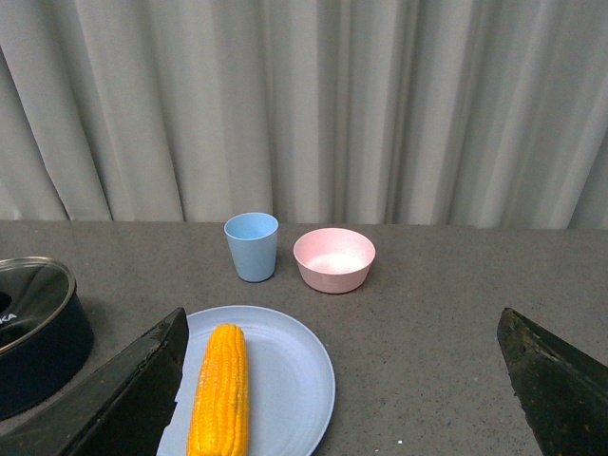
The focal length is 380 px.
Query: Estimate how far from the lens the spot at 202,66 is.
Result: I'd estimate 58.1 cm.
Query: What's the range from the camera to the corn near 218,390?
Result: I'd estimate 34.6 cm.
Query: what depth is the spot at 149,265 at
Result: Approximately 60.7 cm.
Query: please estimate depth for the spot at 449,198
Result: 70.8 cm from the camera.
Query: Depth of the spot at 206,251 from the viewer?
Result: 63.9 cm.
